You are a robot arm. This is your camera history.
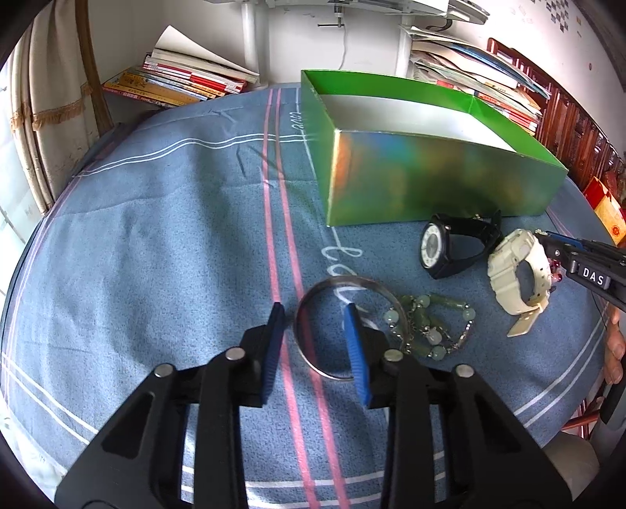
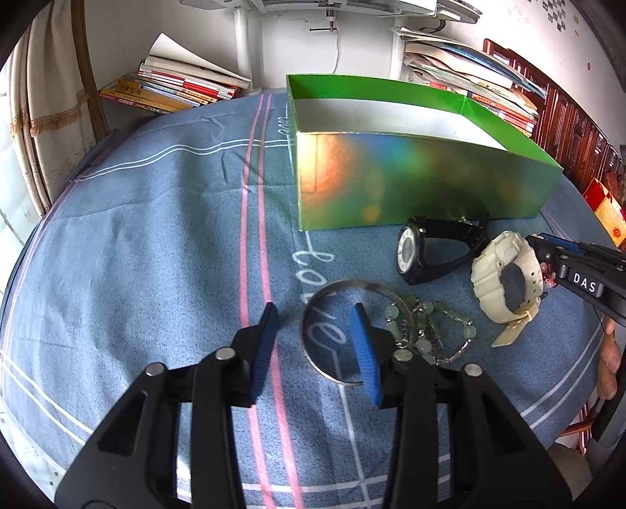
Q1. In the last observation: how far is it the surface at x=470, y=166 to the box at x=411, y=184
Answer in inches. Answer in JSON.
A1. {"value_in": 1.9}

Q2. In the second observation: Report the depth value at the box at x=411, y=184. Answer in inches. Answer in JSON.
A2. {"value_in": 5.6}

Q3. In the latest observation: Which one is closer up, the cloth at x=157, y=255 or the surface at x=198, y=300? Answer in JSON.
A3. {"value": "surface at x=198, y=300"}

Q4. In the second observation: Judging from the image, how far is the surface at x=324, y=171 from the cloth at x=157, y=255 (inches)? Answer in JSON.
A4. {"value_in": 5.3}

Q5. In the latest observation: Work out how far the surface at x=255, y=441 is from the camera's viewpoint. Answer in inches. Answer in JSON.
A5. {"value_in": 3.3}

